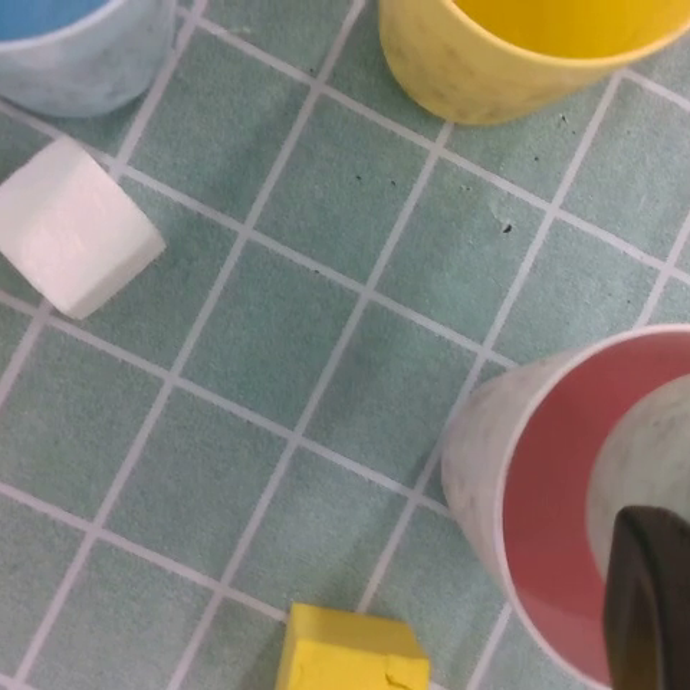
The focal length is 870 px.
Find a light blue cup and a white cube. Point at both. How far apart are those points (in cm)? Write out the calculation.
Light blue cup: pixel (63, 58), depth ≈ 20.2 cm
White cube: pixel (61, 219), depth ≈ 23.3 cm
Offset in the image plane ≈ 3.4 cm
Depth offset = 23.3 − 20.2 = 3.1 cm
Total distance = √(offset in the image plane² + depth offset²) = √(3.4² + 3.1²) = 4.6 cm
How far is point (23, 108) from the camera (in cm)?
26.9
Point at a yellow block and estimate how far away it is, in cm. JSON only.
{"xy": [335, 650], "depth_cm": 23.0}
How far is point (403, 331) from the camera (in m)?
0.274
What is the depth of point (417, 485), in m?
0.271
